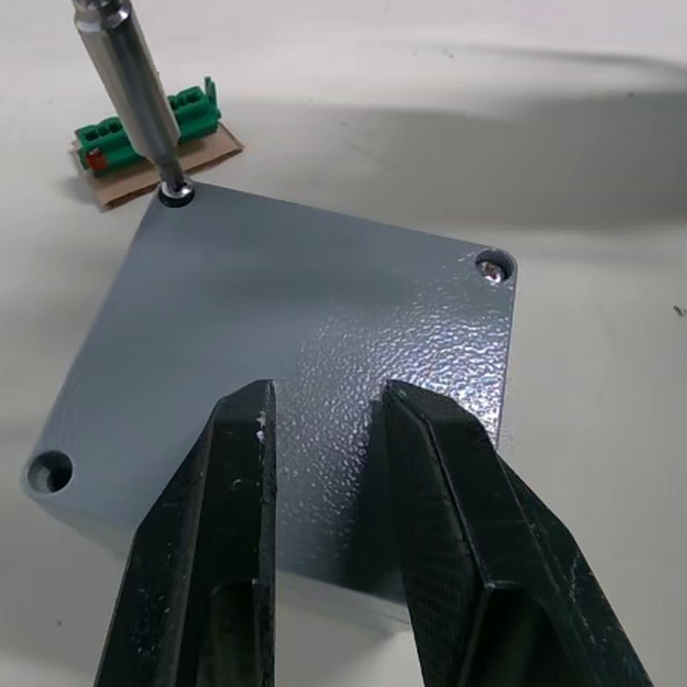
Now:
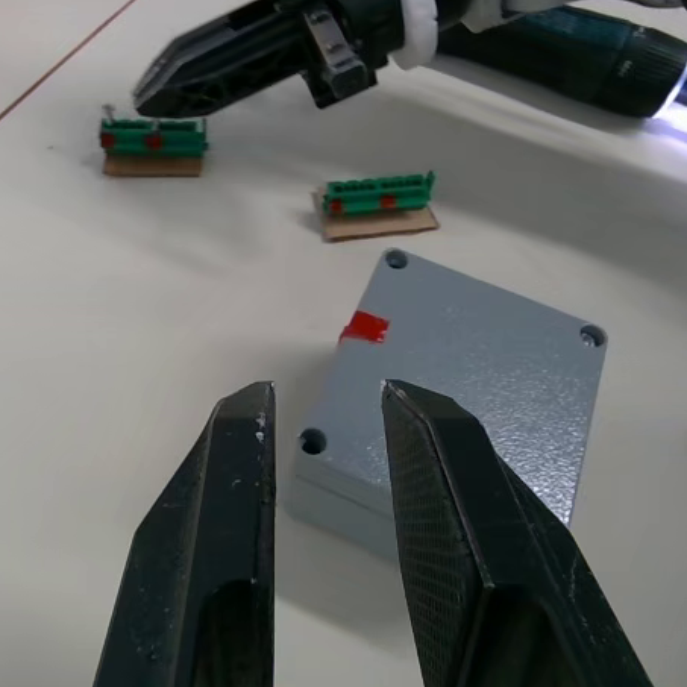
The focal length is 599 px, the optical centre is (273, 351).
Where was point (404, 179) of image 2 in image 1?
[176, 99]
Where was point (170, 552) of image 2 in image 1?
on the gripper
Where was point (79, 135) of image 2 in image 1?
out of view
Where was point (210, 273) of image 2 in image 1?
out of view
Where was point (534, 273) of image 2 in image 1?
[373, 169]
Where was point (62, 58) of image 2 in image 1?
out of view
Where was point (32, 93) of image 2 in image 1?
out of view
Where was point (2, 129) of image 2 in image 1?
out of view
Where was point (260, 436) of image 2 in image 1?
on the gripper
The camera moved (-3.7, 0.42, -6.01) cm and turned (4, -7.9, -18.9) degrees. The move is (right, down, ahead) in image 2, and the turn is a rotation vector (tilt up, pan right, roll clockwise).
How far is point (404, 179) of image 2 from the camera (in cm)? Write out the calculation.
Match in image 1: (176, 99)
Lens distortion: small
Without the rotation = (176, 99) rotated by (-4, 7.9, 18.9) degrees = (337, 143)
Shift in x = 337 − 404 = -67 px
Pixels from centre = 337 − 273 = 64 px
Depth = (focal length × move right − pixels from centre × move ahead) / shift = (599 × (-3.7) − 64 × (-6.01)) / (-67) = (-2216.3 − (-384.64)) / (-67) = -1831.66 / (-67) = 27.3 cm
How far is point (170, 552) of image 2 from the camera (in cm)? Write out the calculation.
Match in image 1: it moves with the camera, so can't triangulate
Depth ≈ 6.4 cm
